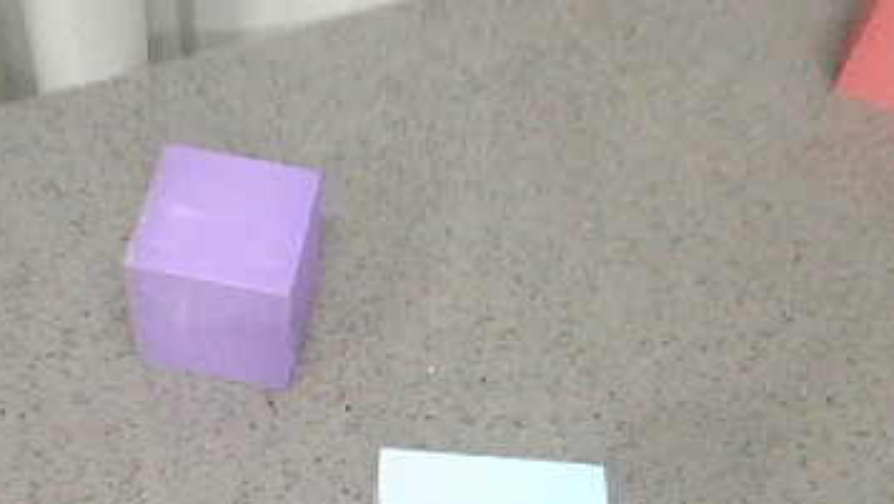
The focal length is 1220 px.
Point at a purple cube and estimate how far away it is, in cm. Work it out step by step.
Position in the image: (224, 259)
Endpoints: (203, 372), (242, 158)
Size in the image = sqrt((242 - 203)^2 + (372 - 158)^2) = 218 px
Physical size: about 8.1 cm
Distance = focal length * physical size / size in the image = 1220 * 8.1 / 218 = 45.3 cm
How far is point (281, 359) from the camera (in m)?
0.451
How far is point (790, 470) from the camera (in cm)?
46.8
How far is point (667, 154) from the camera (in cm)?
55.6
